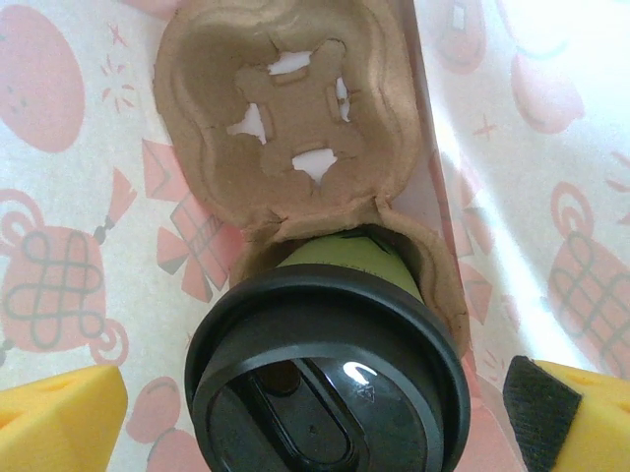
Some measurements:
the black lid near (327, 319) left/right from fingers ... right 0.003 metres
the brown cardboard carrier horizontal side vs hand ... left
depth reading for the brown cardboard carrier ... 0.169 metres
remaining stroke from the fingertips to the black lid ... 0.016 metres
